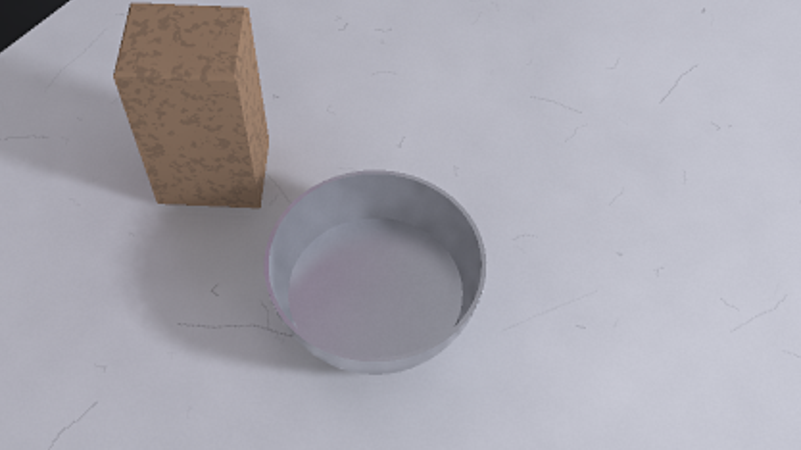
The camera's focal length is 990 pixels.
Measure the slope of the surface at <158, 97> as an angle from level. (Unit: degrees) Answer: 90°.
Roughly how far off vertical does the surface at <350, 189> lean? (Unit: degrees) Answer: 9°.
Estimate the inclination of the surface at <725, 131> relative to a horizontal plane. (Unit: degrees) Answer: 0°.
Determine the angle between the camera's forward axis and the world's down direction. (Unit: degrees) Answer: 33°.
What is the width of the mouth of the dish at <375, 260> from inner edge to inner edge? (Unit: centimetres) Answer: 5 centimeters.
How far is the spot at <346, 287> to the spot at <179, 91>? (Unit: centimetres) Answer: 7 centimeters.
